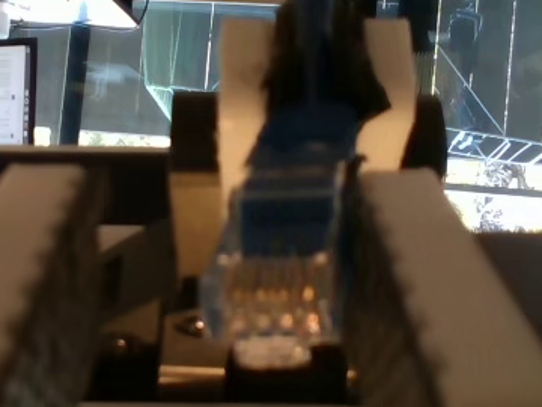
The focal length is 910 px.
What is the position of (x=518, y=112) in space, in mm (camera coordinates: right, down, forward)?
(851, -314, 3208)

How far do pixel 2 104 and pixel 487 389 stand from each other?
86.55 inches

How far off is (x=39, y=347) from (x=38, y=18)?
7.662 feet

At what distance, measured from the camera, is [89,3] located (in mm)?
2186

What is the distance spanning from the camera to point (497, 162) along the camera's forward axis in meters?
3.26

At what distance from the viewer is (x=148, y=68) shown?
9.765ft

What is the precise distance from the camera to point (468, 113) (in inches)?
126.85

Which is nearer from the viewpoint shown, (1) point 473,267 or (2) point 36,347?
(2) point 36,347

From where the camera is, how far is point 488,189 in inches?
130.07

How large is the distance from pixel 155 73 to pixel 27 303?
295.2 centimetres

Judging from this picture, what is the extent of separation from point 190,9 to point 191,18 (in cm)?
17.7

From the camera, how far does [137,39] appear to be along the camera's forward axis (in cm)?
295.6

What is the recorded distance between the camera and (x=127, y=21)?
2352mm

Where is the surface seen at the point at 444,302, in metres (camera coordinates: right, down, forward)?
(0.016, 0.009, 0.088)

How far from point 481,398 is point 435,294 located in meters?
0.02

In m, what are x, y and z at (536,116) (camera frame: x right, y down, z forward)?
(0.913, -0.298, 3.211)

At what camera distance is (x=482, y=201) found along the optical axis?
3.34m

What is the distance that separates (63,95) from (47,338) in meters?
2.79

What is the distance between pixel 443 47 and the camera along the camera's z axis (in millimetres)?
3185
